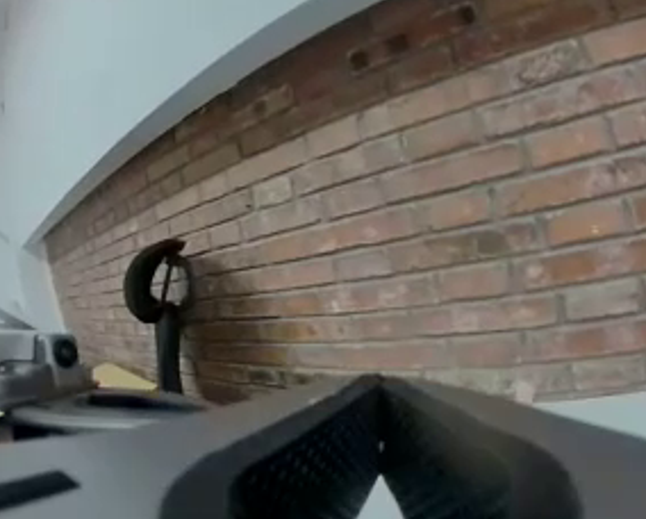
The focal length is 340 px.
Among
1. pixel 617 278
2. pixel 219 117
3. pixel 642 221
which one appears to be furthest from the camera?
pixel 219 117

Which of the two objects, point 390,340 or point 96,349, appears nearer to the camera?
point 390,340

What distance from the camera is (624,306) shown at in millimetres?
367

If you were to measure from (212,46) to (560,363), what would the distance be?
76.6 cm

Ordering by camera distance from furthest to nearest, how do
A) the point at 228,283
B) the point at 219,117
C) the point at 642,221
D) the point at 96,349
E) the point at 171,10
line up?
the point at 96,349
the point at 228,283
the point at 219,117
the point at 171,10
the point at 642,221

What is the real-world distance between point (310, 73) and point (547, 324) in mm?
590

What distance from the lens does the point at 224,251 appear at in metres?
0.835

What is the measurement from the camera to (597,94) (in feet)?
1.073

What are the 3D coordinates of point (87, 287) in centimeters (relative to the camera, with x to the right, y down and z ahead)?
(-110.7, 15.3, 154.5)

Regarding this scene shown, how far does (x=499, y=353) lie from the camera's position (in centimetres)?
49.6

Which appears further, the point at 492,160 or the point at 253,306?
the point at 253,306

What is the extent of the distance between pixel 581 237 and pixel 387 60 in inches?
16.08

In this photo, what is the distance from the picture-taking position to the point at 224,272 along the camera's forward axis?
850mm

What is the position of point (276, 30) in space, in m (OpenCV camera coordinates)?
(-0.087, -0.350, 0.474)

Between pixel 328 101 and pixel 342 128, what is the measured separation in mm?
59

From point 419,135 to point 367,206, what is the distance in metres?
0.150

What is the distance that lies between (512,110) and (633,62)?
0.184 metres

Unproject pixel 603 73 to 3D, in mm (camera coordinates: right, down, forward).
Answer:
(362, -242, 314)

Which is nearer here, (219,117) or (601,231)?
(601,231)

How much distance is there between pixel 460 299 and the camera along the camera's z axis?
0.515 m

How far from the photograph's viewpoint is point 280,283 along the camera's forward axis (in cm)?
74.1

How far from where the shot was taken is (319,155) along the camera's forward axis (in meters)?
0.615

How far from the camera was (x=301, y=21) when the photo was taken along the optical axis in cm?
46.0
